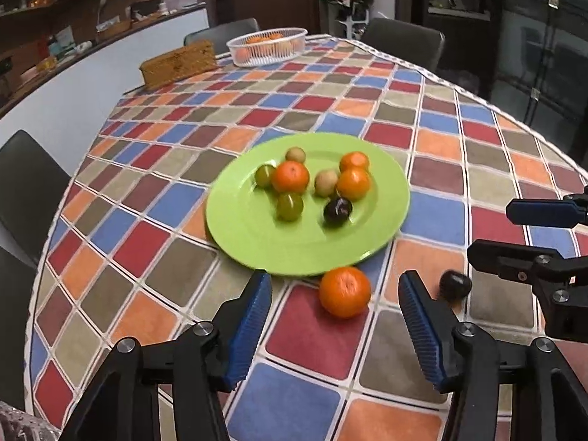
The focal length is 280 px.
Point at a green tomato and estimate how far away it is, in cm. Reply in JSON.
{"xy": [289, 206], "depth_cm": 27.2}
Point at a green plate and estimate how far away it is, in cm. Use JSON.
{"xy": [243, 225], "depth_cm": 27.6}
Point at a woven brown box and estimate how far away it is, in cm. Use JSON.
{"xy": [193, 59], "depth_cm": 72.7}
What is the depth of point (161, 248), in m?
0.268
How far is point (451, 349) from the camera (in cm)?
7.0
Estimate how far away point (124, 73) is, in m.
1.319
